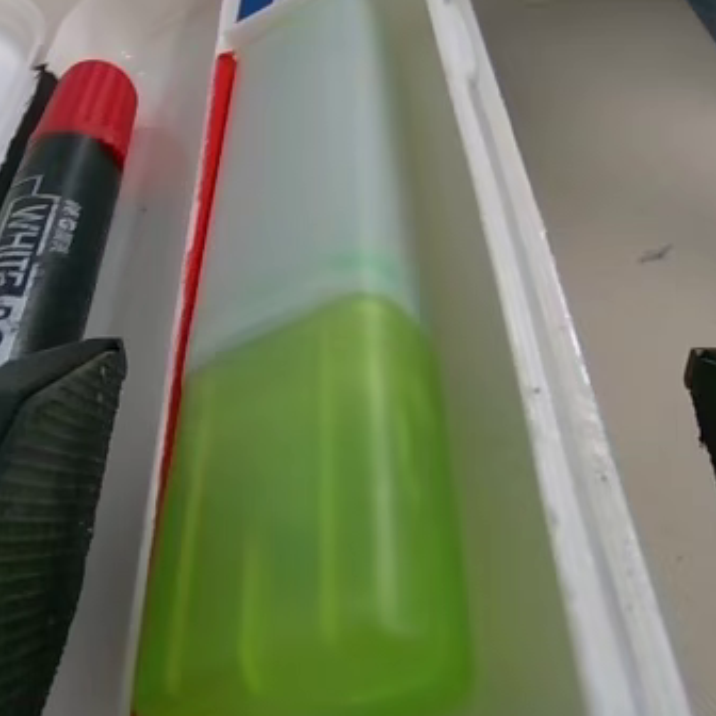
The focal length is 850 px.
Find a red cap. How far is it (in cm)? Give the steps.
Position in the image: (92, 103)
Edge pixels: (53, 96), (132, 118)
Size in pixels = √((132 - 53)² + (118 - 96)²) = 82 px
Real size ≈ 1.7 cm
Depth = focal length × real size / size in pixels = 850 × 1.7 / 82 = 17.6 cm
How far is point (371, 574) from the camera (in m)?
0.083
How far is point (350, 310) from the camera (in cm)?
10.5
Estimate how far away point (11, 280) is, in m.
0.134
